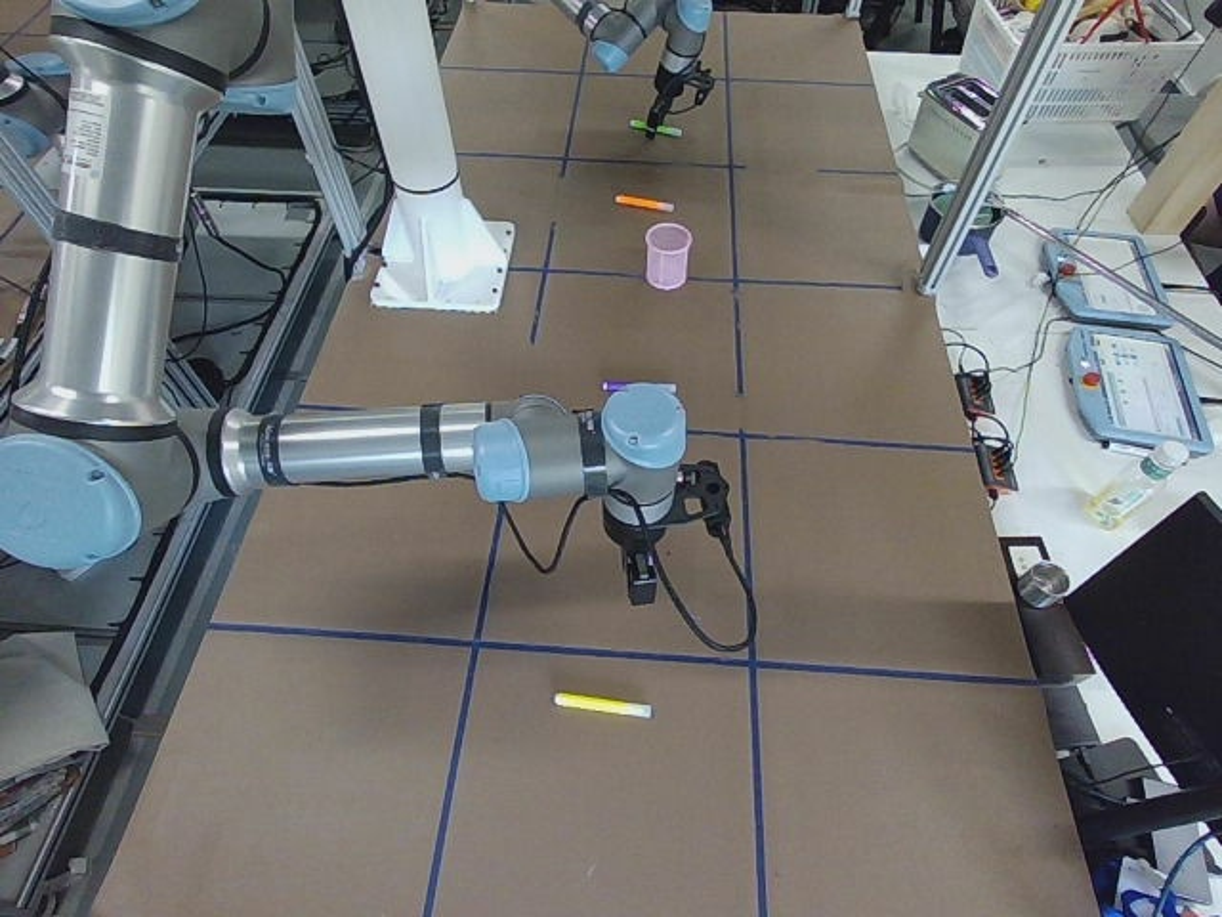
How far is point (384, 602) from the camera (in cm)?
106.1
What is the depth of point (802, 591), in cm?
106.8
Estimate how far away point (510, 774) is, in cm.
92.7
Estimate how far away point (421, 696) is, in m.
0.98
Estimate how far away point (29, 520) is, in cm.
55.7
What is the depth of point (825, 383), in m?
1.31
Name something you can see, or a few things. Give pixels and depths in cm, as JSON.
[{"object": "yellow highlighter pen", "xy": [573, 702], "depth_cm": 97.0}, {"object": "orange highlighter pen", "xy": [623, 199], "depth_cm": 161.2}, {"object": "pink mesh pen holder", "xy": [667, 256], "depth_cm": 138.3}, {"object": "blue pot with lid", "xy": [990, 214], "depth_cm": 163.6}, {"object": "orange black power strip", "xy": [995, 457], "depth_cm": 129.2}, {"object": "aluminium frame post", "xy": [1005, 123], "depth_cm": 113.0}]
